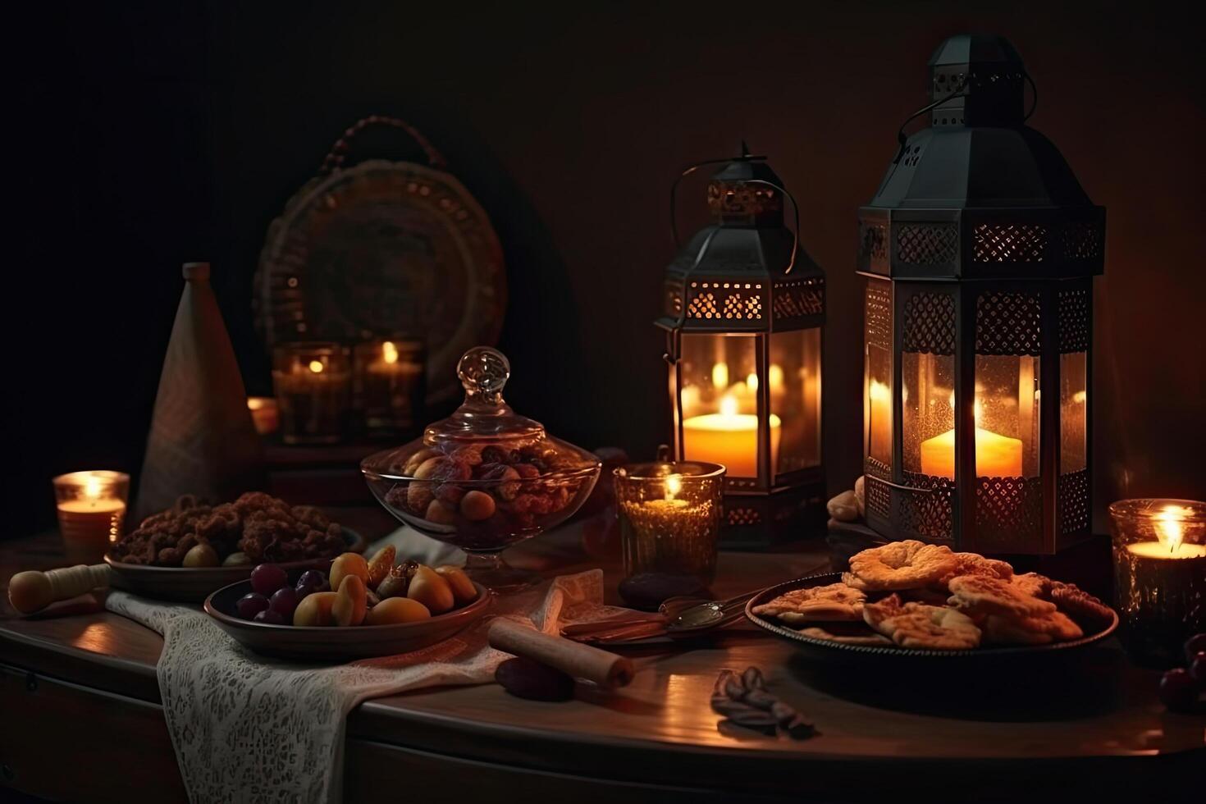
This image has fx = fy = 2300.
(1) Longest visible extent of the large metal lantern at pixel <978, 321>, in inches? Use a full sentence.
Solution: At its longest, the large metal lantern at pixel <978, 321> measures roughly 13.7 in.
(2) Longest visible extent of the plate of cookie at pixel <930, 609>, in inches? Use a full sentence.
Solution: At its longest, the plate of cookie at pixel <930, 609> measures roughly 8.9 in.
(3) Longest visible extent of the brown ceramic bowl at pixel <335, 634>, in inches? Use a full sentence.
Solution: At its longest, the brown ceramic bowl at pixel <335, 634> measures roughly 6.6 in.
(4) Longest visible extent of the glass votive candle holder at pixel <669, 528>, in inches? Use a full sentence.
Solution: At its longest, the glass votive candle holder at pixel <669, 528> measures roughly 4.1 in.
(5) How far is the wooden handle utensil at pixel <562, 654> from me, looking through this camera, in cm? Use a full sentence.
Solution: From the viewpoint of this photo, the wooden handle utensil at pixel <562, 654> is 140.3 cm away.
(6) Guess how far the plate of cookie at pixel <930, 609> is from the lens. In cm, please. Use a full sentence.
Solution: The depth of the plate of cookie at pixel <930, 609> is 141.8 cm.
